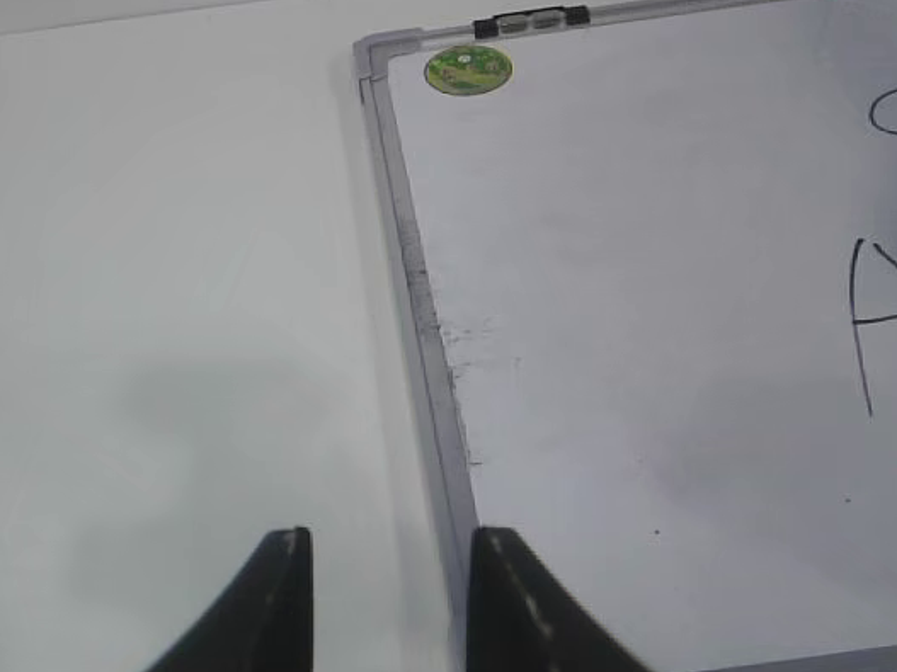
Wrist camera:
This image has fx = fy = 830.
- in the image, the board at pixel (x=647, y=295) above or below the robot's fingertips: Above.
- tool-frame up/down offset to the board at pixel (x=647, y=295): Down 3.7 cm.
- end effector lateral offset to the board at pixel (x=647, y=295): Right 12.8 cm.
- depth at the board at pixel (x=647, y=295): 40.9 cm.
